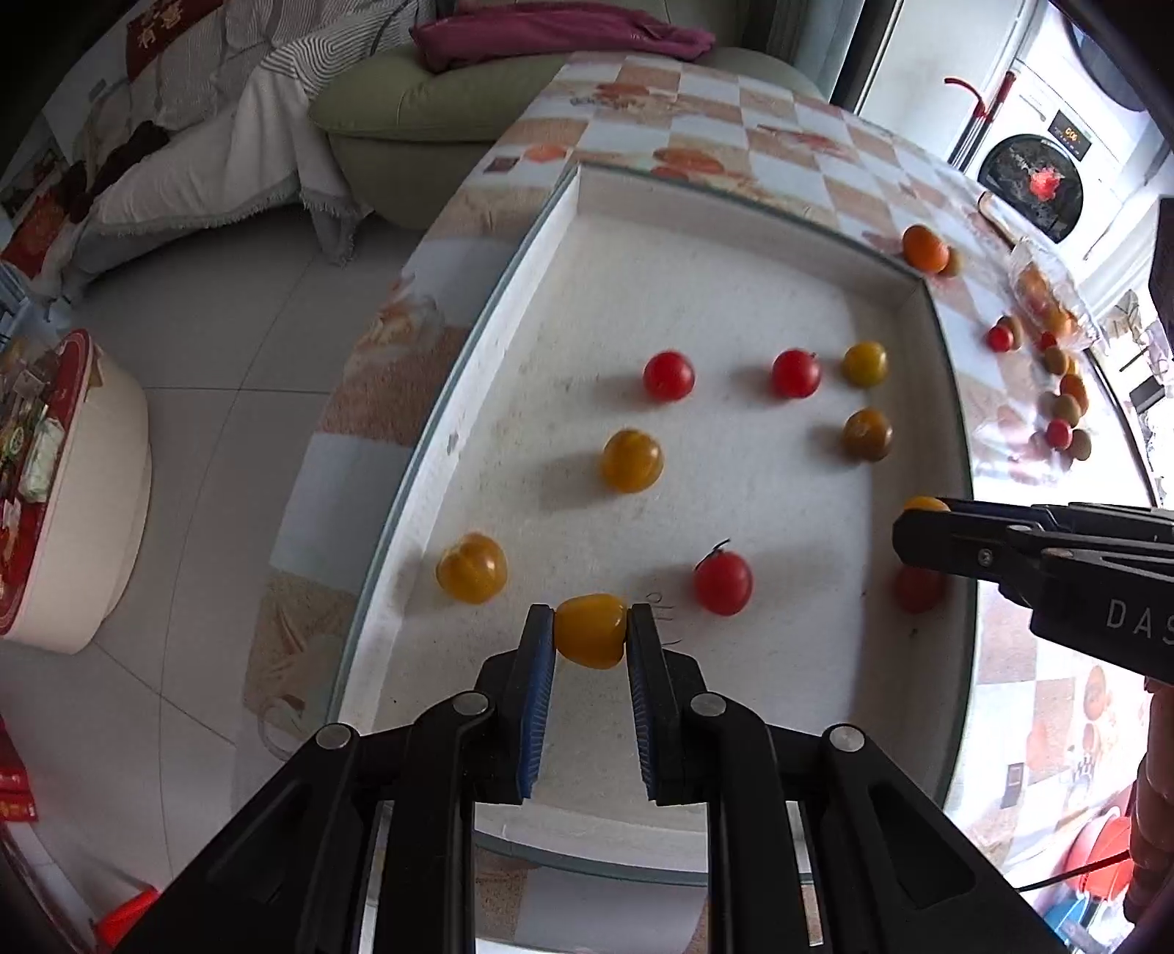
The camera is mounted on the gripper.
grip width for the yellow cherry tomato at x=470, y=571 = 2.2 centimetres.
the red tomato at x=670, y=376 camera distance = 16.3 centimetres.
further back: the yellow cherry tomato at x=470, y=571 or the white tray at x=633, y=266 = The white tray.
spatial distance the yellow cherry tomato at x=470, y=571 to the white tray at x=633, y=266 = 16.7 centimetres.
